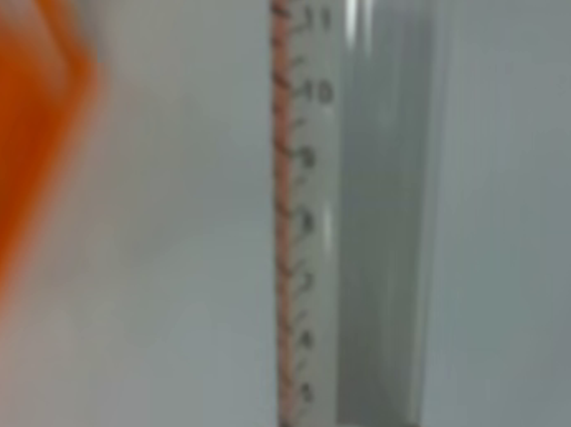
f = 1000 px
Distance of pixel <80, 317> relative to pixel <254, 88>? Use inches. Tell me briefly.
Just about 3.4 inches.
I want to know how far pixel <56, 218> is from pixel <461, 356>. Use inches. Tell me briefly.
Just about 5.0 inches.
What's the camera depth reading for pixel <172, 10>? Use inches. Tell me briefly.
About 12.3 inches from the camera.
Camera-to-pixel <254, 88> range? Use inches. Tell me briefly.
Roughly 12.2 inches.
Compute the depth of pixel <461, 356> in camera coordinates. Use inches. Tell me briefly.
11.9 inches from the camera.
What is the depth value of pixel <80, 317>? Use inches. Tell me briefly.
Estimated at 11.6 inches.
